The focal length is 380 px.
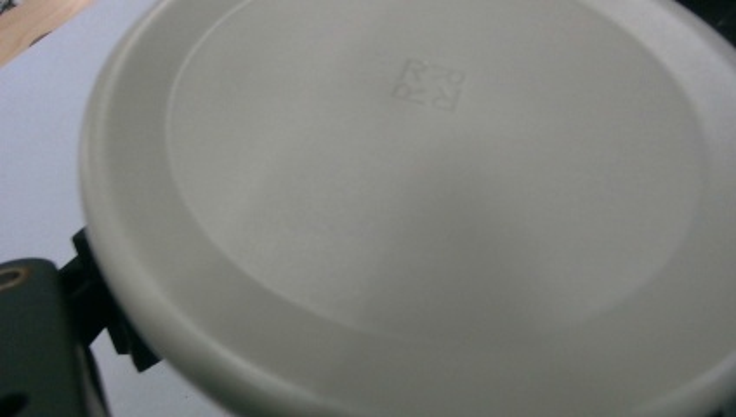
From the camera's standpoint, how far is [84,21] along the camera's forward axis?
33.3cm

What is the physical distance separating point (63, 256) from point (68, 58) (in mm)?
190

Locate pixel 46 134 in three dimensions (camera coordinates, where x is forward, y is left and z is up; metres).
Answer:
(0.265, 0.228, 0.053)

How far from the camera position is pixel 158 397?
0.592 ft

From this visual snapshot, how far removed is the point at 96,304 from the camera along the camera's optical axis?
0.07 metres

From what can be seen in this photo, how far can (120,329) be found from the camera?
75 mm

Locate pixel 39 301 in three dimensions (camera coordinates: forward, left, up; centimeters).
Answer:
(6.5, 5.7, -1.6)

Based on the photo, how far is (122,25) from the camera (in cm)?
33.3

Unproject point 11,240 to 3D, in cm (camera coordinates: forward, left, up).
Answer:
(22.2, 21.2, -1.9)

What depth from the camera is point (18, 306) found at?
0.06 metres

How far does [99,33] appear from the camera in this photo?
1.067 ft

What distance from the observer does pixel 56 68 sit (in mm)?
301

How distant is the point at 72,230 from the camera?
22.6cm

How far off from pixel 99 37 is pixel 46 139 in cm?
11.6

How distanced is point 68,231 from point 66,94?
12.8 cm

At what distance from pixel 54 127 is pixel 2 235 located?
0.285 feet

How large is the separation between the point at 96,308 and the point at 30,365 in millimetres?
20
